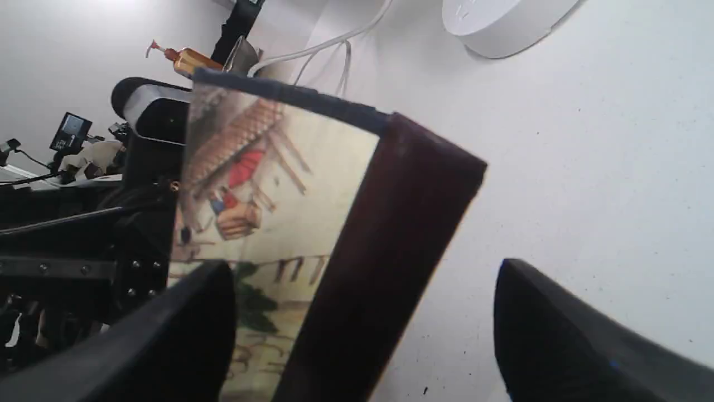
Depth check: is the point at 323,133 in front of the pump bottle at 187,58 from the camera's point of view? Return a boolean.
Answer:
true
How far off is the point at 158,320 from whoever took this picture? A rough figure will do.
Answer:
84 mm from the camera.
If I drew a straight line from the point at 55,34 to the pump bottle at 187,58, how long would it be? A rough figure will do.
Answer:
~2062 mm
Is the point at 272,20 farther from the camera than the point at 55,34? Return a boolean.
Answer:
false
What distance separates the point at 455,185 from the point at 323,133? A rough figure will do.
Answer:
29 mm or so.
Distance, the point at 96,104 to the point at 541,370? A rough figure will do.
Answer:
My estimate is 3581 mm.
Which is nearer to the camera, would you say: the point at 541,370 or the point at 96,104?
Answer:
The point at 541,370.
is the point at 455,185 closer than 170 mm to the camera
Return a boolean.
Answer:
true
